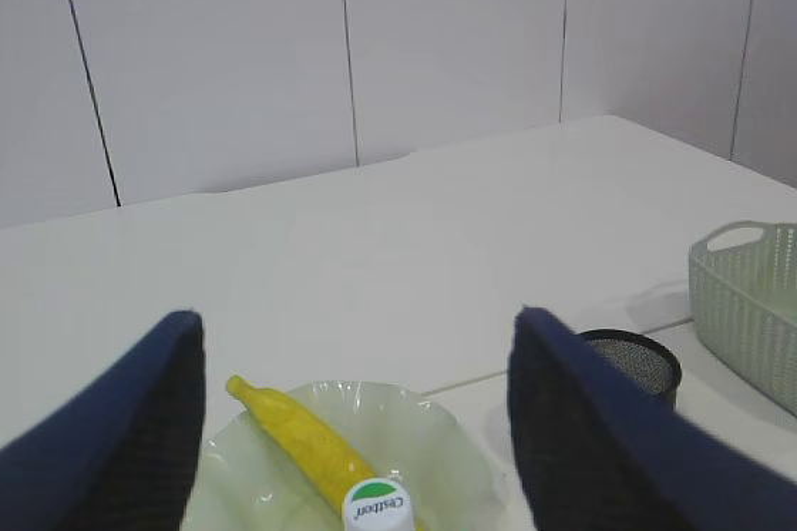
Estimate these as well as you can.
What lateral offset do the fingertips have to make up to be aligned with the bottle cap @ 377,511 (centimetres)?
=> right by 1.3
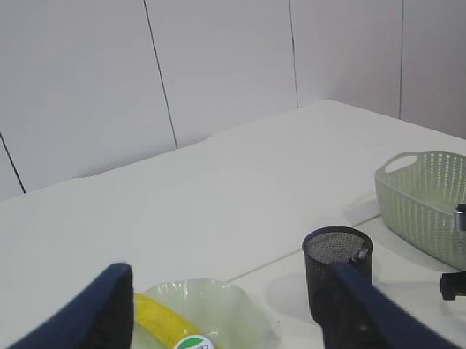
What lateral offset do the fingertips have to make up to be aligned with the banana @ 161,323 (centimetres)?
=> left by 7.4
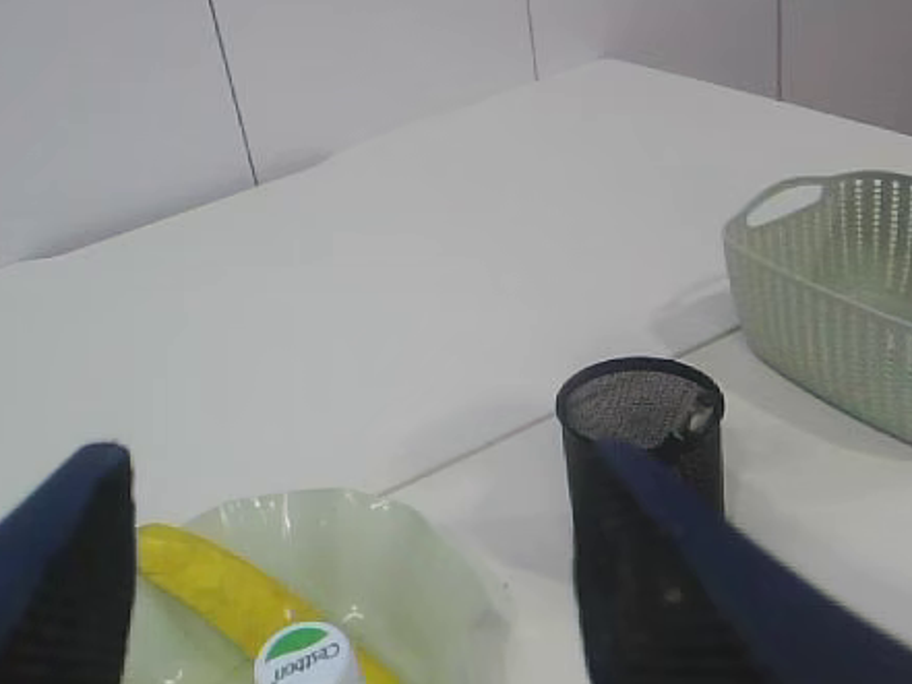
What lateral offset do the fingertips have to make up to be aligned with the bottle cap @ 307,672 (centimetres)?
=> left by 1.2
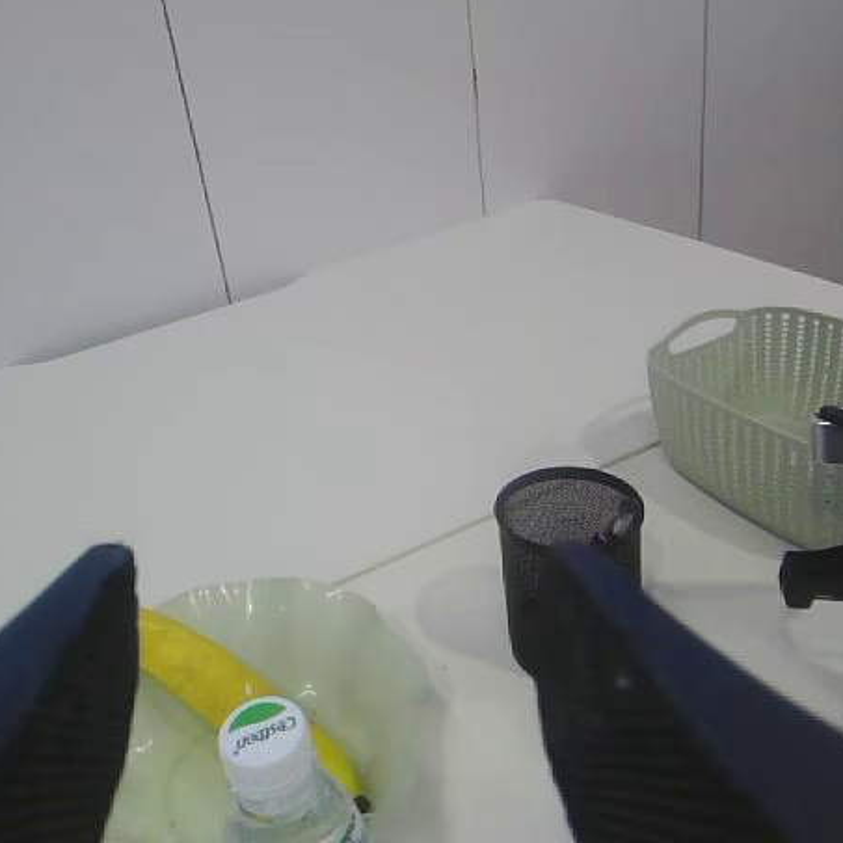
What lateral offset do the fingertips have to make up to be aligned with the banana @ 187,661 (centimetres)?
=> left by 8.0
